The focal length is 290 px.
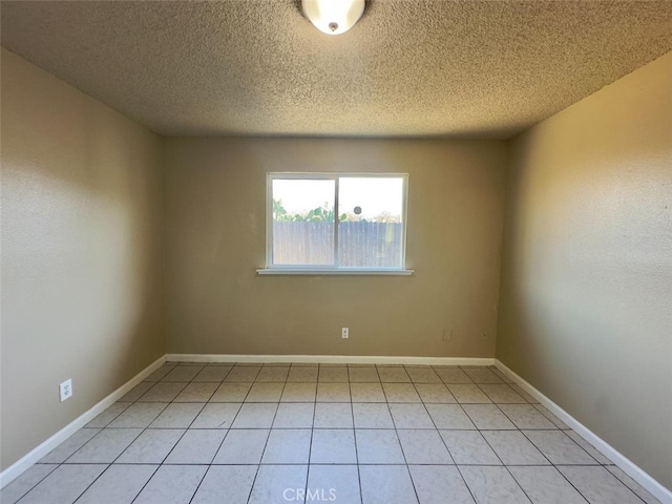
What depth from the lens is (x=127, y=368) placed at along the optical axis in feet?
8.05

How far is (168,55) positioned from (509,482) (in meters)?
2.88

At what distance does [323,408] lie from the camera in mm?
2219

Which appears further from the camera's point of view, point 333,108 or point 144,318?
point 144,318

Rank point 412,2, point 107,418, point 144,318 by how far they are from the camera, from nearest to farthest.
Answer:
point 412,2 → point 107,418 → point 144,318

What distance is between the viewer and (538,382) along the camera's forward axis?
7.84 ft

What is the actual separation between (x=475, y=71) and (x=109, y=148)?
2541 mm

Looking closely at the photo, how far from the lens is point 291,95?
1952 mm

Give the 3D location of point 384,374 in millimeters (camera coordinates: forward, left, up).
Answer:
(2797, -463, -1161)

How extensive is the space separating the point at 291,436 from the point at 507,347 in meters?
2.15

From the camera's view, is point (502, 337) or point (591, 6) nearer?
point (591, 6)

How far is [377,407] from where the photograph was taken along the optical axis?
225cm

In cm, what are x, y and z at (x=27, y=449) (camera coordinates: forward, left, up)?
(162, 170, -109)

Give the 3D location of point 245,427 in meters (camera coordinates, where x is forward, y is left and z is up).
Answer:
(2.00, 0.62, -1.19)

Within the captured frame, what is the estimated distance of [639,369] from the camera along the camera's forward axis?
5.23ft

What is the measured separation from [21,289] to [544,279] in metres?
3.42

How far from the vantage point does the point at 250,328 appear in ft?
9.77

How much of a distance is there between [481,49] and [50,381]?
3.02 meters

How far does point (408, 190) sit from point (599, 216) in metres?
1.45

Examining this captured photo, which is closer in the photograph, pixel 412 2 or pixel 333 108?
pixel 412 2

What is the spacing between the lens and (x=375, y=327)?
9.79 ft

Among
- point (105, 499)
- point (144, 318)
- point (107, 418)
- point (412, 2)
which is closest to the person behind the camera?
point (412, 2)

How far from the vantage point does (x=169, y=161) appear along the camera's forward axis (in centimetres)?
288
